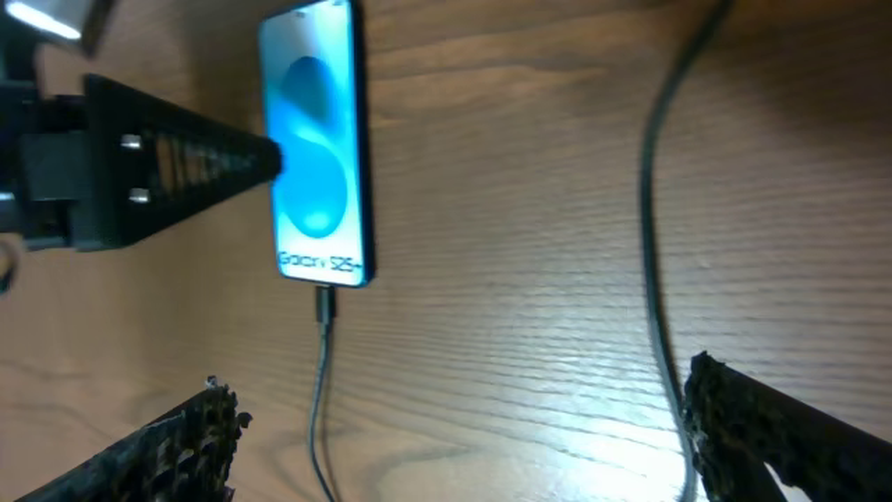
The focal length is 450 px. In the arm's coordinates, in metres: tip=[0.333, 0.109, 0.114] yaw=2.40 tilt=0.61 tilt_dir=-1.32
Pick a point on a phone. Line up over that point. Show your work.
Phone: at (311, 35)
Spot straight below the gripper: (583, 301)
Error right in the image ≈ -0.146 m
Error up in the image ≈ 0.134 m
Image right, in the arm's axes = (cos(yaw), sin(yaw)) = (cos(2.40), sin(2.40)) = (-0.737, 0.675)
Image up, in the arm's axes = (-sin(yaw), cos(yaw)) = (-0.675, -0.737)
Move = error right * image right + error up * image up = -0.146 * (-0.737, 0.675) + 0.134 * (-0.675, -0.737) = (0.017, -0.197) m
New position = tip + move = (0.333, 0.109) + (0.017, -0.197) = (0.350, -0.088) m
Distance to move = sqrt(0.017^2 + (-0.197)^2) = 0.198 m
Lined up to begin with (within 0.02 m)? 0.198 >= 0.02, so no
